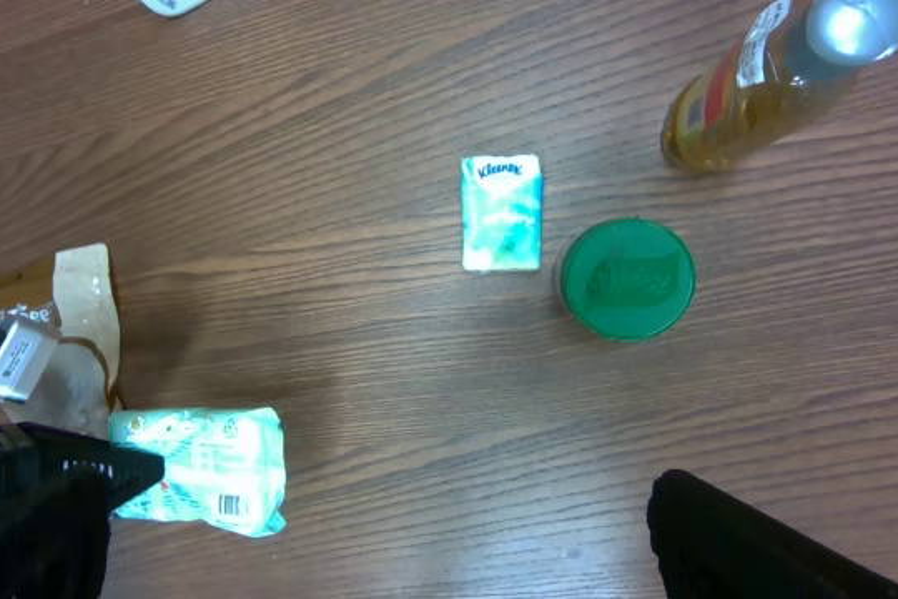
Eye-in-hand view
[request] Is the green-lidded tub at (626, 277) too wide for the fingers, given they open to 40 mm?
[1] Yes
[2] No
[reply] [1]
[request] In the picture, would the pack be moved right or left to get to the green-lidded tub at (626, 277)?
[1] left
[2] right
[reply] [2]
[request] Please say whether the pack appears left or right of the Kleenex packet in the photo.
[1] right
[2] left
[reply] [2]
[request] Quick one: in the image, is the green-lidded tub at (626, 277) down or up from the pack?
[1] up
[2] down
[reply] [1]
